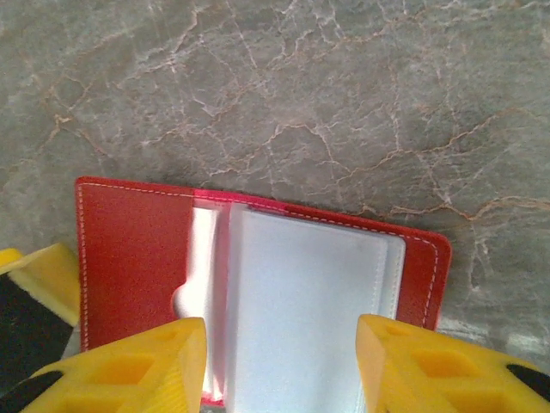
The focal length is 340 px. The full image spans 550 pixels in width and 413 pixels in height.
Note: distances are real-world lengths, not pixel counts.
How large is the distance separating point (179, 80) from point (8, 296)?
0.109 metres

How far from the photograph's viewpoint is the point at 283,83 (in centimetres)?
12.4

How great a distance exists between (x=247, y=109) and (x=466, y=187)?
8.3cm

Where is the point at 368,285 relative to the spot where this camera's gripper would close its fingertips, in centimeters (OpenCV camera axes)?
(3.2, -0.6, 2.6)

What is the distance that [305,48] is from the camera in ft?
0.389

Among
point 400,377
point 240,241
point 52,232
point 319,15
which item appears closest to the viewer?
point 400,377

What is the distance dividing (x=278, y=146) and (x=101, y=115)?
10.1 centimetres

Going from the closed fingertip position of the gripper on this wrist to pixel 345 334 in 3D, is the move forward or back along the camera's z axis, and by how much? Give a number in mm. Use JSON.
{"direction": "forward", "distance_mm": 33}

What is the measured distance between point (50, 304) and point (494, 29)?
0.611 ft

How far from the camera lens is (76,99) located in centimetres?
17.5

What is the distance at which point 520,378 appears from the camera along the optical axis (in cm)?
5.9

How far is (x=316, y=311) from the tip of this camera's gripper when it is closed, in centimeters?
3.9

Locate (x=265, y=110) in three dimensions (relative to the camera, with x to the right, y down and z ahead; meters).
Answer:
(-0.005, -0.036, 0.129)

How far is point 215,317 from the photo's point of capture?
14.9 cm

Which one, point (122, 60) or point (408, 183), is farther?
point (122, 60)

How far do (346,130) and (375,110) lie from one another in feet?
0.037

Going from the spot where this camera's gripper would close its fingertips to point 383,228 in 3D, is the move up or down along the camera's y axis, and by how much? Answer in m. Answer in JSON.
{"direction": "up", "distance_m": 0.027}

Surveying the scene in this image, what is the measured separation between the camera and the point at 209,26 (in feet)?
0.439

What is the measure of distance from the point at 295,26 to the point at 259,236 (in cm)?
7.8

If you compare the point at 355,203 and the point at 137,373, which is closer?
the point at 137,373

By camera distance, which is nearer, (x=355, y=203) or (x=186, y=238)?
(x=355, y=203)

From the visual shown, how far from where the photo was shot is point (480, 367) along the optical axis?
0.063 meters

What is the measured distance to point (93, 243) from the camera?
0.154 metres

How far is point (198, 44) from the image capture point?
13.7cm

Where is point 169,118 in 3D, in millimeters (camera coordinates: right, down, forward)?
(-49, -38, 150)

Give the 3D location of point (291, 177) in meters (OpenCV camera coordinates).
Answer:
(0.005, -0.010, 0.130)

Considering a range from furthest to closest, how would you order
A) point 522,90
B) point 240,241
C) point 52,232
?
point 52,232
point 240,241
point 522,90
